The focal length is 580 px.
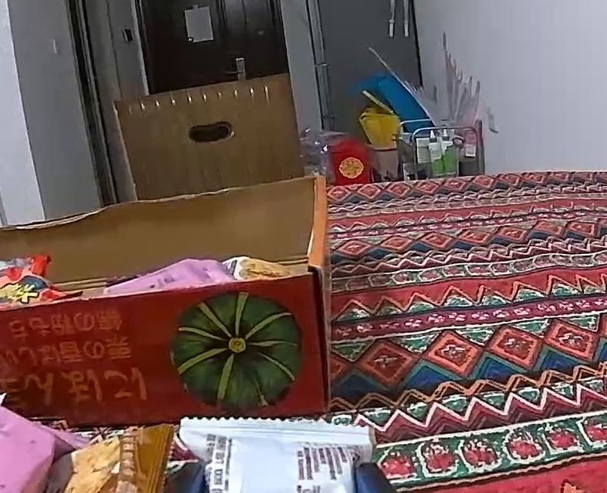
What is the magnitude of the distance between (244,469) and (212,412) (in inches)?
5.51

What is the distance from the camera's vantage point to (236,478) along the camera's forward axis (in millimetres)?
122

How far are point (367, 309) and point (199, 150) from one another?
93.8 centimetres

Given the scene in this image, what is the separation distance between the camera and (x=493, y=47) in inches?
68.93

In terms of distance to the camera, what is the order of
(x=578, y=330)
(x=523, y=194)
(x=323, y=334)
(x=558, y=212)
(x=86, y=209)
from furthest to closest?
(x=86, y=209), (x=523, y=194), (x=558, y=212), (x=578, y=330), (x=323, y=334)

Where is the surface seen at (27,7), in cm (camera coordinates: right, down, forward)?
(-142.9, -133.3, 267.6)

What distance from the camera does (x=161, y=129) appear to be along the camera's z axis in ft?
4.009

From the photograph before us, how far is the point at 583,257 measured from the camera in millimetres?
425

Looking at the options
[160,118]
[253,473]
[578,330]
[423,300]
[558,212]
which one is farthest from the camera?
[160,118]

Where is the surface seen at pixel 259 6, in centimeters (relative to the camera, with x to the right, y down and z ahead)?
(-34.6, -201.7, 456.0)

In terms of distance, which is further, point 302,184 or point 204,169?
point 204,169

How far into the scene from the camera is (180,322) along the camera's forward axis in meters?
0.243

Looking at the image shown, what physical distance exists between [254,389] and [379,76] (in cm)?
291.7

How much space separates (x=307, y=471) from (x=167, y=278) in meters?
0.197

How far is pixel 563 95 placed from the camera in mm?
1285

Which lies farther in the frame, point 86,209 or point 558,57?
point 86,209

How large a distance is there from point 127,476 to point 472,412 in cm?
15.0

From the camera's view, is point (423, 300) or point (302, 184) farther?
point (302, 184)

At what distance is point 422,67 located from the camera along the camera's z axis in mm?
2955

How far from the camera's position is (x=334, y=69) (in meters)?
2.988

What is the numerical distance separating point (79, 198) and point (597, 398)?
334.7cm

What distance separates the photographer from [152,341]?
24.6 centimetres

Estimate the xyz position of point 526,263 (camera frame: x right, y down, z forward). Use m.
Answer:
(0.169, 0.009, 0.419)
